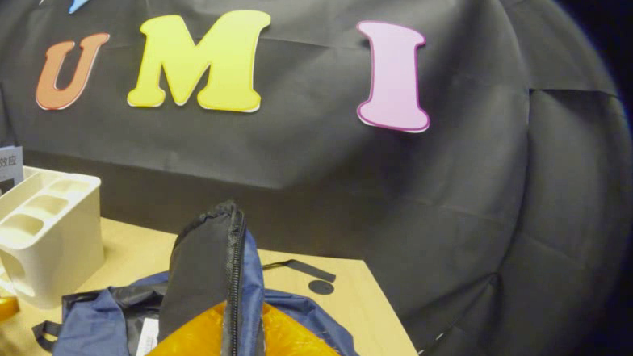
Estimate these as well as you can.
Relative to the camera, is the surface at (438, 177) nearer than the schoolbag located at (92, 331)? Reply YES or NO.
NO.
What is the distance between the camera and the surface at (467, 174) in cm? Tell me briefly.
The depth is 59.8 centimetres.
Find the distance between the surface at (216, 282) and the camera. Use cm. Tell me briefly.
It's 13.0 centimetres away.
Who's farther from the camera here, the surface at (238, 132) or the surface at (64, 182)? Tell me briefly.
The surface at (238, 132).
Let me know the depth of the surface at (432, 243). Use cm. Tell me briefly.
About 63.1 centimetres from the camera.
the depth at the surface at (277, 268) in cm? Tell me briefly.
Maybe 54.9 centimetres.
